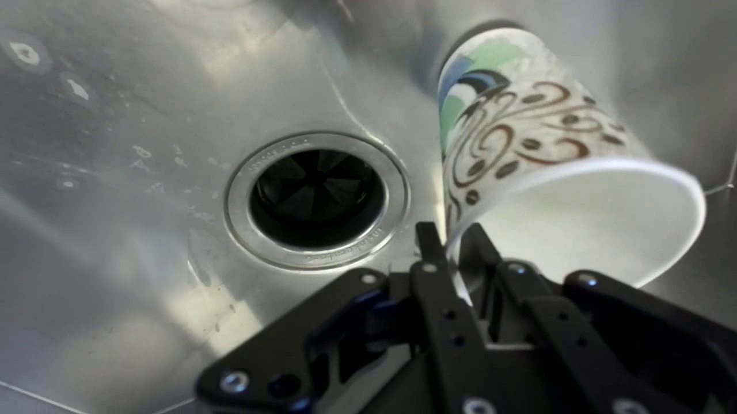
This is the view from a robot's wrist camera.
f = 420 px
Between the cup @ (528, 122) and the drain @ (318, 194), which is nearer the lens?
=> the cup
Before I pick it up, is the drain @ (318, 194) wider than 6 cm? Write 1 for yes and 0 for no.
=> 1
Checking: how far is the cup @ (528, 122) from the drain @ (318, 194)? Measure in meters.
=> 0.19 m
